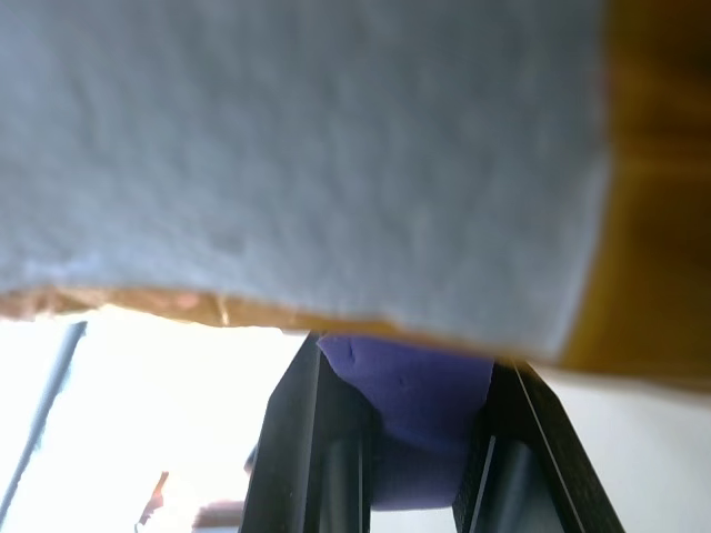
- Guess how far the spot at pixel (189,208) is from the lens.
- around 5.4 cm
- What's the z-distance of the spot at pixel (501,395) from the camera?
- around 6.5 cm
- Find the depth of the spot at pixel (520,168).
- around 4.9 cm
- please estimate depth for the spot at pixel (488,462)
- around 6.4 cm
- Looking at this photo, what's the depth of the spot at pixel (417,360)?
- around 6.2 cm
